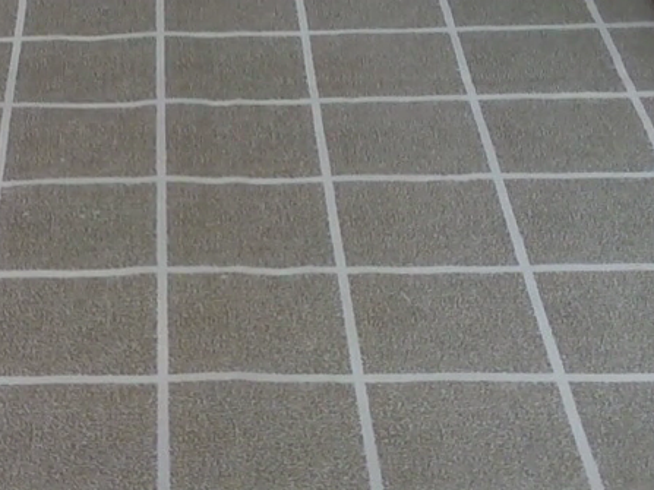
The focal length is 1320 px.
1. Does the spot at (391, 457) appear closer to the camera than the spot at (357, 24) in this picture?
yes
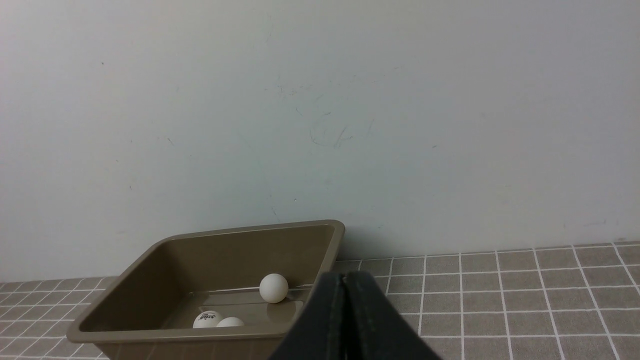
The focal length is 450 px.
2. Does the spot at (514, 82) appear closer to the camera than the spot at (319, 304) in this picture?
no
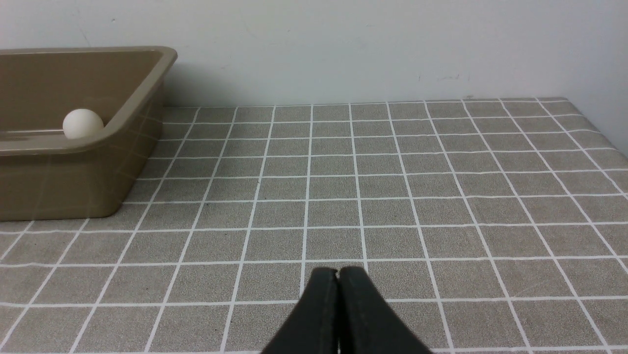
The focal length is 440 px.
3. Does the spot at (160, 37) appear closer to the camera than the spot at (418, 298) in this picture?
no
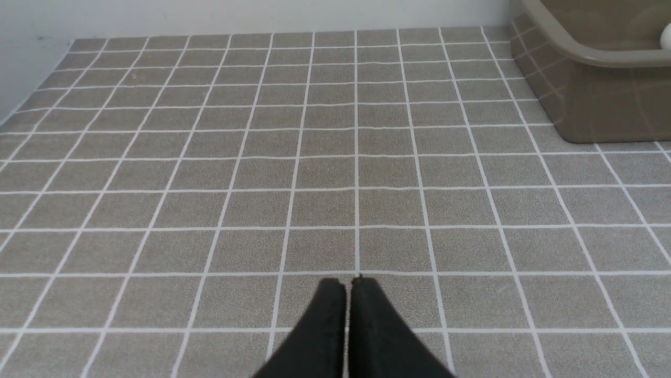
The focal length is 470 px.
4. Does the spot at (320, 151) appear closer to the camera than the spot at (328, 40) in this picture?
yes
